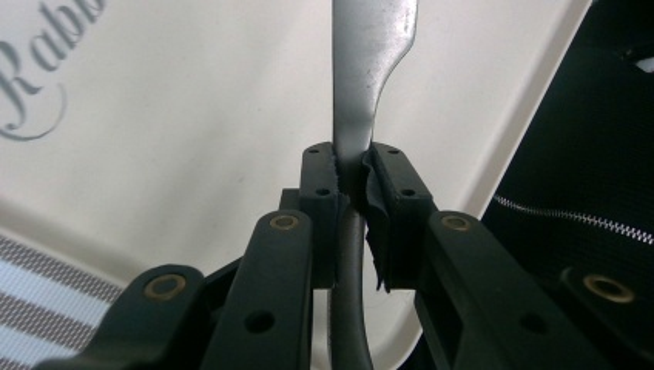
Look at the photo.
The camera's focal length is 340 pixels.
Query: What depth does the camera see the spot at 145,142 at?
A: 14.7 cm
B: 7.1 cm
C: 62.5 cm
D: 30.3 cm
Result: A
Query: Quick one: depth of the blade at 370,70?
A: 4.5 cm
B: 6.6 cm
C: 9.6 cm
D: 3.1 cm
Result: C
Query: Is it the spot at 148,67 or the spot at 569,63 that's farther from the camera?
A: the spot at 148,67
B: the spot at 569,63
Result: B
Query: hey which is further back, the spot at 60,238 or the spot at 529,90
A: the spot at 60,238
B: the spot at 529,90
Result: B
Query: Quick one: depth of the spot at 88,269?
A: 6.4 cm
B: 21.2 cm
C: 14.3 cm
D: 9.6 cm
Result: C
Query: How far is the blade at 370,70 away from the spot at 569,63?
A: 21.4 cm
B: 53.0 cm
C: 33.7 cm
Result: A
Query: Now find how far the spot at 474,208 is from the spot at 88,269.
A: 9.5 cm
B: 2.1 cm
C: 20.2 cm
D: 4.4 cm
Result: C
